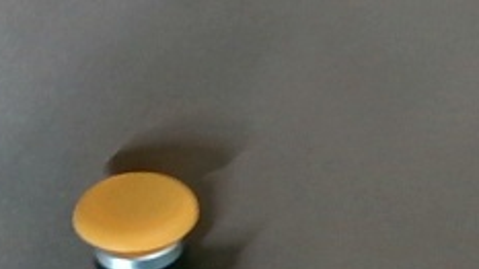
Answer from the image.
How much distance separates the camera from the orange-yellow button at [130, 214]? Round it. 25 centimetres
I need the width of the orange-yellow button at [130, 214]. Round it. 4 centimetres
